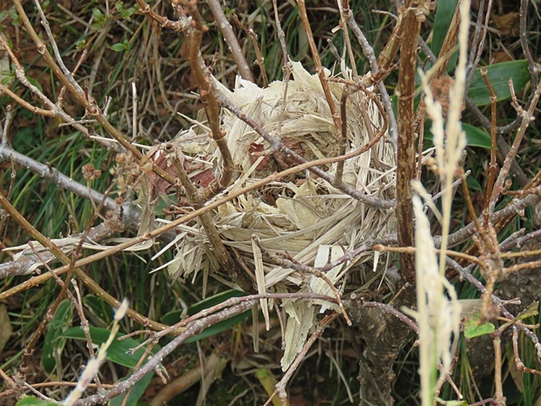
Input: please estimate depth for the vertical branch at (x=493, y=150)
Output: Somewhere near 19.4 inches.
